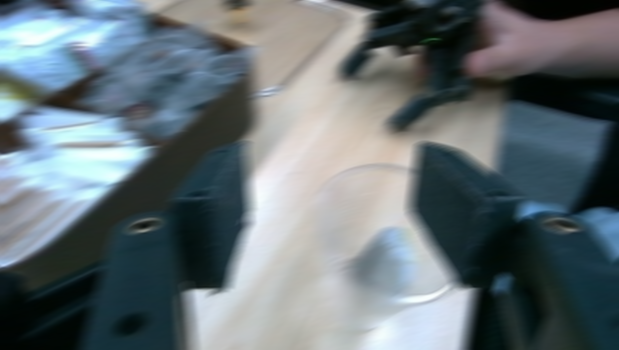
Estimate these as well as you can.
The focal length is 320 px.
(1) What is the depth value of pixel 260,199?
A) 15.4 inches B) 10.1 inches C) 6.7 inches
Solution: B
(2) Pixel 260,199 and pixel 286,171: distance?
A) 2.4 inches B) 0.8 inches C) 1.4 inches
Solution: C
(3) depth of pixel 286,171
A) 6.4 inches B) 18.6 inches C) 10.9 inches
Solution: C
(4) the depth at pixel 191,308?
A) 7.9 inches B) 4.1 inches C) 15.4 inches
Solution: A
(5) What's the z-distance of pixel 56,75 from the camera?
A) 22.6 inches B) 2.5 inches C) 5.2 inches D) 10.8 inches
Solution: D
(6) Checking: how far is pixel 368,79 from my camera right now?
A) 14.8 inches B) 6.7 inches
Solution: A
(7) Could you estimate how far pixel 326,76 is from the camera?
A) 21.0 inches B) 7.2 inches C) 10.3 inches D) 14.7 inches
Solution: D
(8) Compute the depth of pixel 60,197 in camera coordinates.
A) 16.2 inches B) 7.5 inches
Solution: B
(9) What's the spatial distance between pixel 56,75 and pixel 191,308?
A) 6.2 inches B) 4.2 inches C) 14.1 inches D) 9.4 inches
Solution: D
